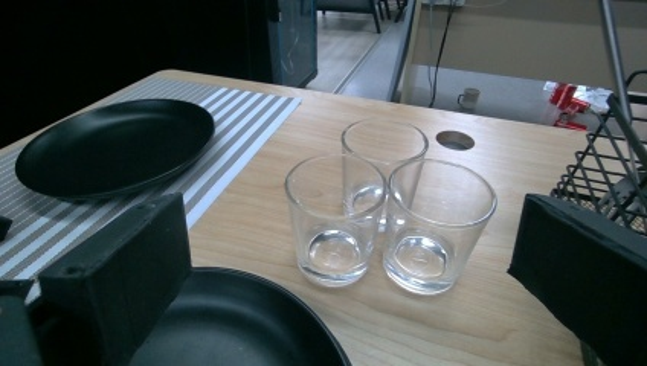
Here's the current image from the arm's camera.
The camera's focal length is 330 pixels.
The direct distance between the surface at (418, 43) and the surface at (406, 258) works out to 148.4 cm.
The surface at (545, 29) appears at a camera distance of 131.4 cm.
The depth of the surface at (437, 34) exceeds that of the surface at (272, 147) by 102.5 cm.
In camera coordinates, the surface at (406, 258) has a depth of 24.5 cm.
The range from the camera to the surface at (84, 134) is 42.7 cm.
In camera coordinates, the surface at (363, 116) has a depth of 49.1 cm.
